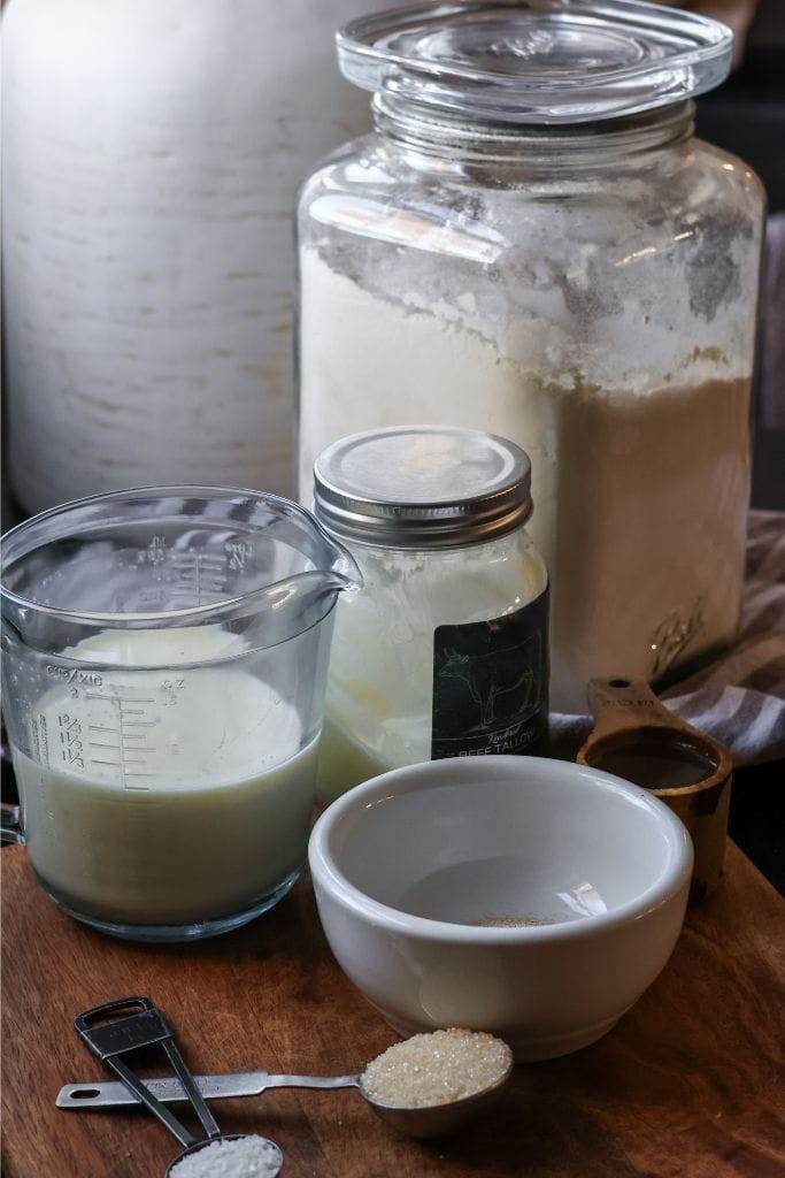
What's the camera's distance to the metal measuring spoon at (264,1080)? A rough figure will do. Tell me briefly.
Roughly 30 inches from the viewpoint.
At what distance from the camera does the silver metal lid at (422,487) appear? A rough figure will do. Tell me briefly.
34 inches or so.
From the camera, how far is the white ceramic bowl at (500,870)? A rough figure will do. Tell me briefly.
About 33 inches.
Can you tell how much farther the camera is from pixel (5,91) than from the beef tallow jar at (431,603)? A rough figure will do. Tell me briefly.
Pixel (5,91) is farther by 9 inches.
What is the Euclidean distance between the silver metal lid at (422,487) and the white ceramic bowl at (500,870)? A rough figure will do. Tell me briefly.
Somewhere around 6 inches.
